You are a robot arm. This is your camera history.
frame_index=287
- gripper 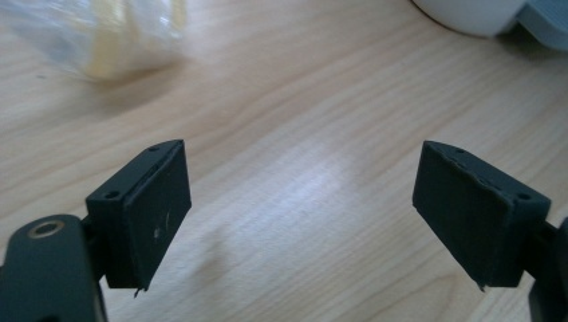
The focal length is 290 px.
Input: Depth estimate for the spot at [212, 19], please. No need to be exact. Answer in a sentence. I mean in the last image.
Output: The camera sees the spot at [212, 19] at a depth of 20 centimeters.
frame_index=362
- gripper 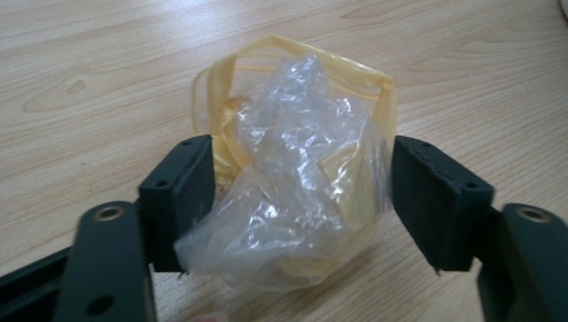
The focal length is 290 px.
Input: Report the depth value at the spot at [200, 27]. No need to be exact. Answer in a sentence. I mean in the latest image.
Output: The spot at [200, 27] lies at roughly 17 centimeters from the camera.
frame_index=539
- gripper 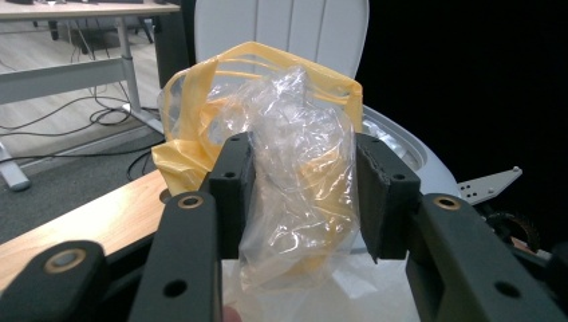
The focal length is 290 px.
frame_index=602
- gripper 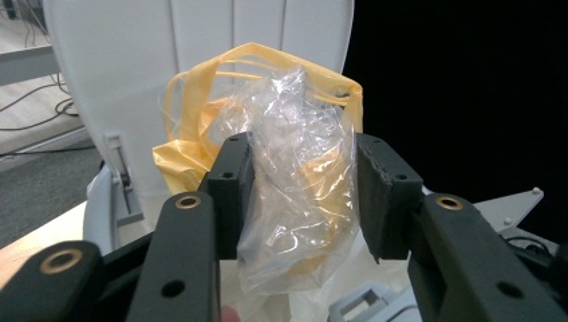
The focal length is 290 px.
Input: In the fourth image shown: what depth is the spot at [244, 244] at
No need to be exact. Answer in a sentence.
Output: Along the camera's viewing axis, the spot at [244, 244] is 9 centimeters out.
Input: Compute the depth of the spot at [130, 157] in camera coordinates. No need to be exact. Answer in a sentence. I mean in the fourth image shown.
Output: The distance from the camera to the spot at [130, 157] comes out to 16 centimeters.
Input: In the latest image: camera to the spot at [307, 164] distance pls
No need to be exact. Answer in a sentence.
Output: By my estimate, the spot at [307, 164] is 10 centimeters from the camera.
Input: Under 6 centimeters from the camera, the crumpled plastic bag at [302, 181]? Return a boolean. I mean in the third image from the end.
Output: false
